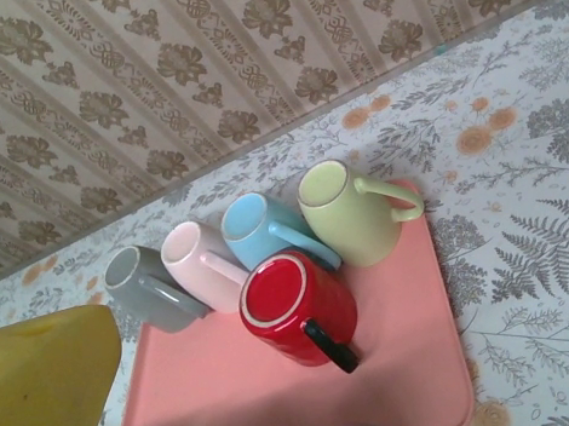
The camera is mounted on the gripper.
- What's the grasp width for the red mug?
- 11.5 cm
